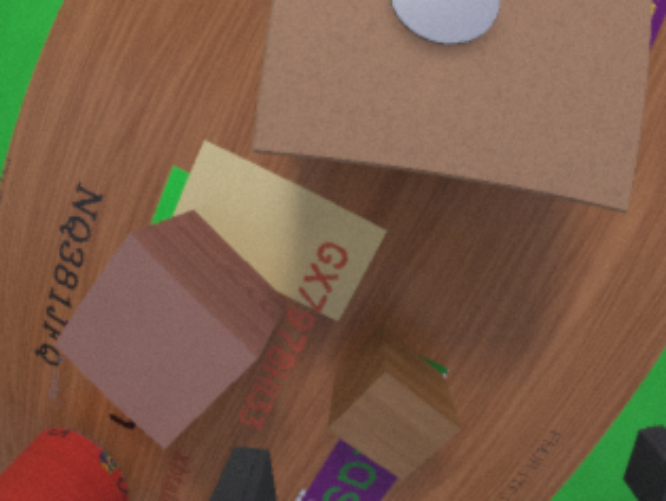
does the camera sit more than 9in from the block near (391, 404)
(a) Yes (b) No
b
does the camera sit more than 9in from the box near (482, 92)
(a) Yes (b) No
b
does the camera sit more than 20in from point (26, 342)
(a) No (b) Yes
a
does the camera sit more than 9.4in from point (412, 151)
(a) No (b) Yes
a
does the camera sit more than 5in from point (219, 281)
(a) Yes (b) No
a
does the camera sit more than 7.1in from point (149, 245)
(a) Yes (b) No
b
